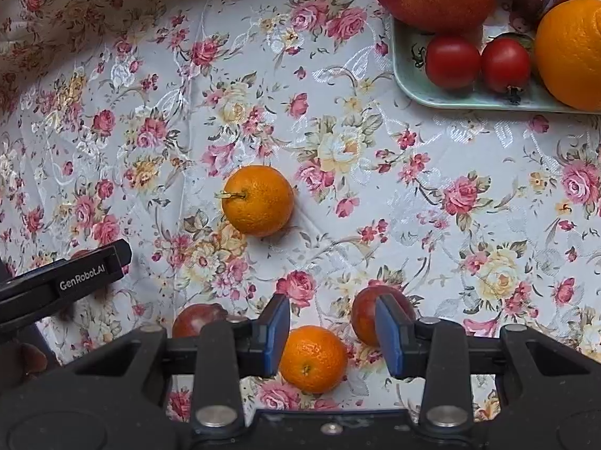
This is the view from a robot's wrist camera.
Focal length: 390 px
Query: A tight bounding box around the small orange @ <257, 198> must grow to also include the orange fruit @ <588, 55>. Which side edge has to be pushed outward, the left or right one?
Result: right
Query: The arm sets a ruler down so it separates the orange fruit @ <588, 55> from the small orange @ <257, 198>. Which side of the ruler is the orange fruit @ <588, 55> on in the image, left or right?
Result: right
